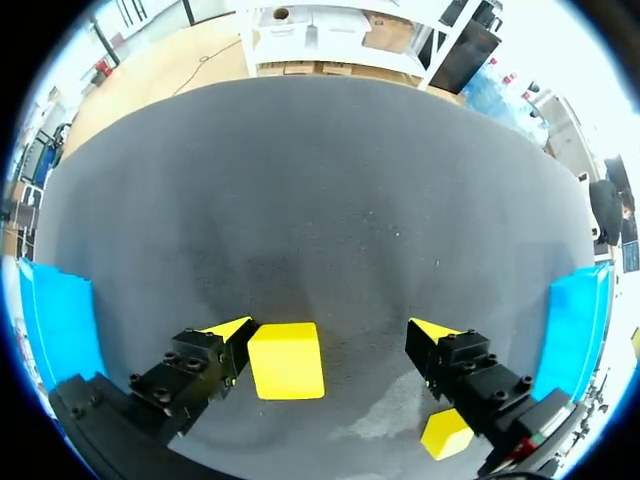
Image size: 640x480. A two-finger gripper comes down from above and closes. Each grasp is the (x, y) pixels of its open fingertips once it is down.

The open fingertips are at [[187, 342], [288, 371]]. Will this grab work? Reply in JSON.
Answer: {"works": false, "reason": "finger_hits_object"}

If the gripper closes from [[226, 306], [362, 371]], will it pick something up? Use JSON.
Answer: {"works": true}

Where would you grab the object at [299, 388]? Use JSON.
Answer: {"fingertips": [[242, 352], [338, 350]]}

